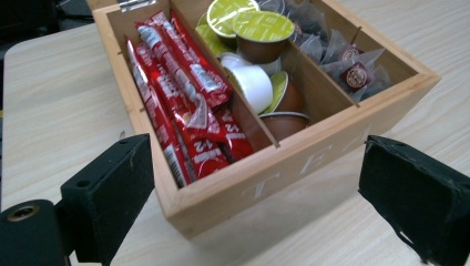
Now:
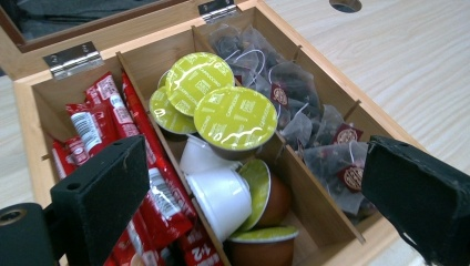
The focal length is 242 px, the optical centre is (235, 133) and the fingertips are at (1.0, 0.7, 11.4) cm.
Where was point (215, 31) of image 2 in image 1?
out of view
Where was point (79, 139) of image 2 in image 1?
[144, 42]
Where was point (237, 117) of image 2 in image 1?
[263, 25]
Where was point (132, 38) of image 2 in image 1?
out of view
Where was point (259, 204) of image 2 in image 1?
[278, 95]
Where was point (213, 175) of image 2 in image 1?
[247, 68]
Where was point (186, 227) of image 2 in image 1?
[224, 99]
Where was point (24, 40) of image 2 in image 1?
out of view
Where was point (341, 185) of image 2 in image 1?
[344, 84]
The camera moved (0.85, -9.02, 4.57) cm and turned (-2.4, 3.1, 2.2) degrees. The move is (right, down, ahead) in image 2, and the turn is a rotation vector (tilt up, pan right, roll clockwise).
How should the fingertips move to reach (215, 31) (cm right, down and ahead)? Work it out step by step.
In image 1: out of view, so can't triangulate
Estimated depth ≈ 22.5 cm
Right of the camera = (x - centre x) · depth / focal length = (215 - 235) · 22.5 / 242 = -1.9 cm
Down from the camera = (y - centre y) · depth / focal length = (31 - 133) · 22.5 / 242 = -9.5 cm
Offset = (right, down, depth) - fingertips = (-1.9, -9.5, 22.5) - (1.0, 0.7, 11.4) = (-2.9, -10.2, 11.1) cm
Between the fingers? no
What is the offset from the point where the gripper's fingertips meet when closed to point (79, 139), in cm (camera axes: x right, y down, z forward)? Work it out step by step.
In image 1: (144, 42)
Lens distortion: small
Corrected for the turn = (144, 42) rotated by (2.4, -3.1, -2.2) degrees = (123, 32)
Disparity in y = 32 - 139 = -107 px
Pixels from centre = 32 - 133 = -101 px
Depth = (focal length · move down - pixels from centre · move ahead) / disparity = (242 · (-9.02) - (-101) · 4.57) / (-107) = (-2182.84 - (-461.57)) / (-107) = -1721.27 / (-107) = 16.1 cm
Right of the camera = (x - centre x) · depth / focal length = (79 - 235) · 16.1 / 242 = -10.4 cm
Down from the camera = (y - centre y) · depth / focal length = (139 - 133) · 16.1 / 242 = 0.4 cm
Offset = (right, down, depth) - fingertips = (-10.4, 0.4, 16.1) - (1.0, 0.7, 11.4) = (-11.4, -0.3, 4.7) cm
Between the fingers? no
